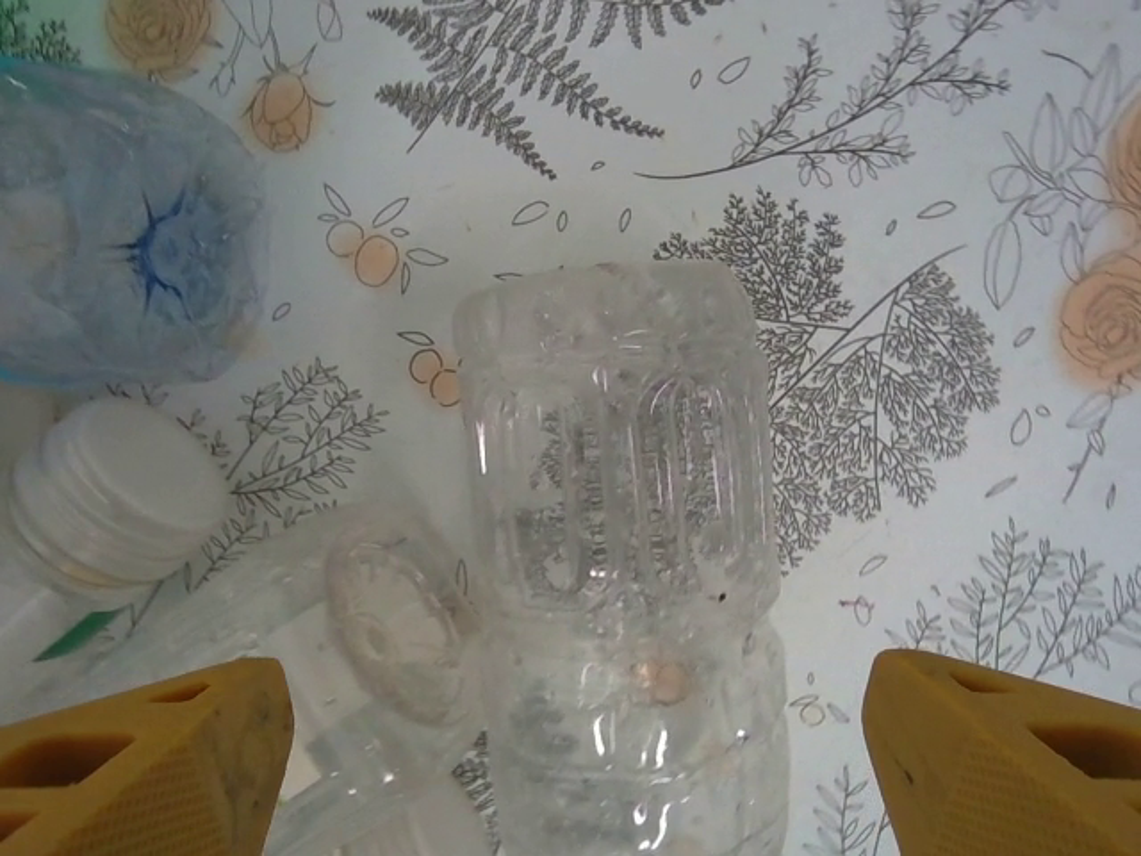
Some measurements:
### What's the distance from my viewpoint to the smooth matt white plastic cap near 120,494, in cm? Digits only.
14.4

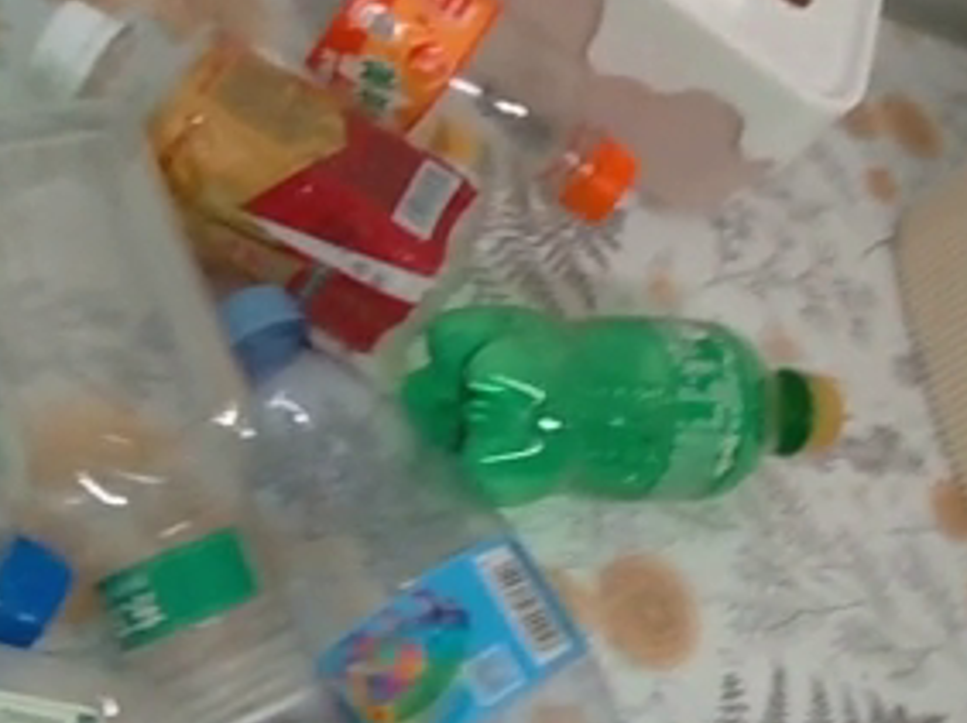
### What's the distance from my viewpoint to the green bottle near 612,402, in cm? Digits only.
41.1

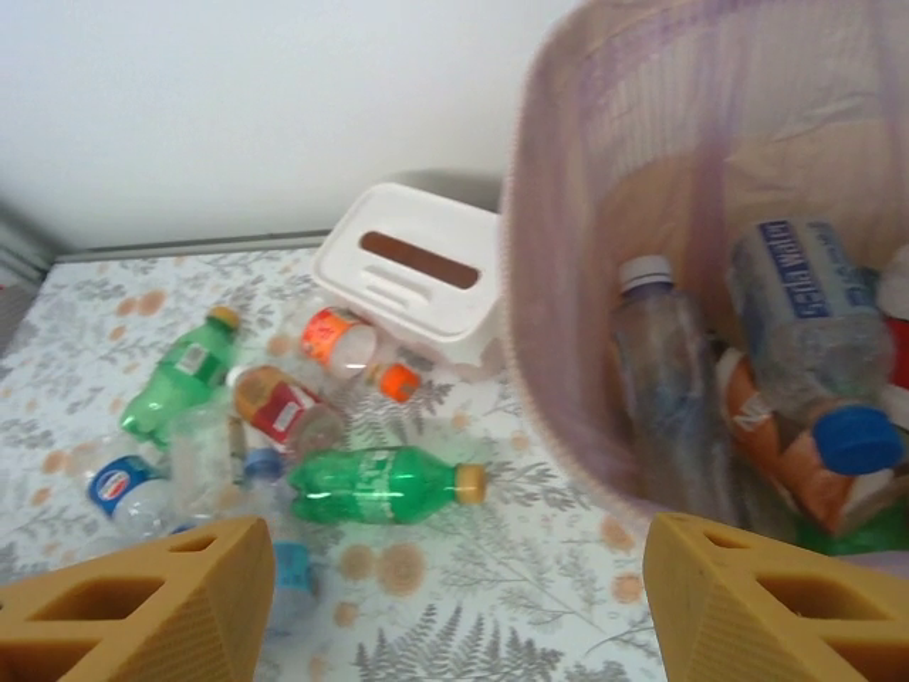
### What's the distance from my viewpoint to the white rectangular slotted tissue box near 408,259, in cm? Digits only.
49.0

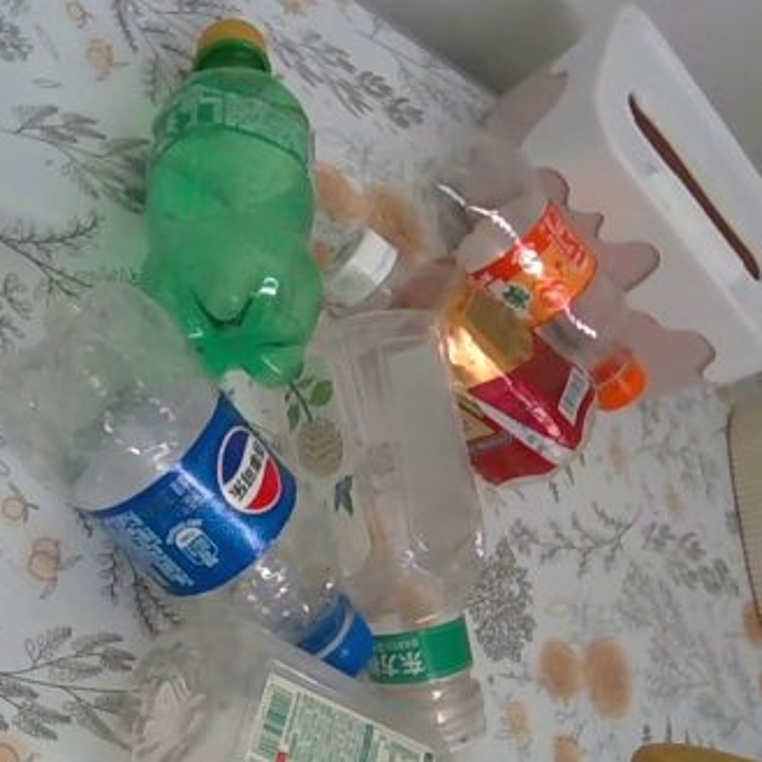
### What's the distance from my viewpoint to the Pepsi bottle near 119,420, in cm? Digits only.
25.2

